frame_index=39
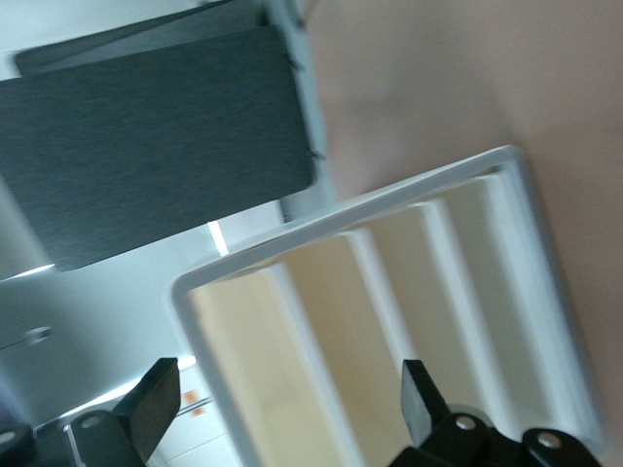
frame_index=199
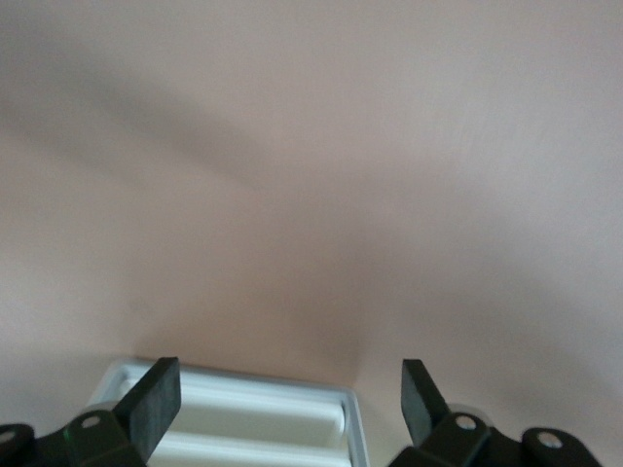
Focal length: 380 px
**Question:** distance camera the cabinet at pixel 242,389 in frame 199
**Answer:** 43.8 cm

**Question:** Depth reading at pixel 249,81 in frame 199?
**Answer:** 30.8 cm

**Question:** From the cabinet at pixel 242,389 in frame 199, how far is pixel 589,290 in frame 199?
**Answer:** 40.5 cm

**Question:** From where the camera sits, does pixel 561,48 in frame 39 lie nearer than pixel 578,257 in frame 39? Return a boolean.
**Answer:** true

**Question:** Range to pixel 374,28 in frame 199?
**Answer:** 29.4 cm

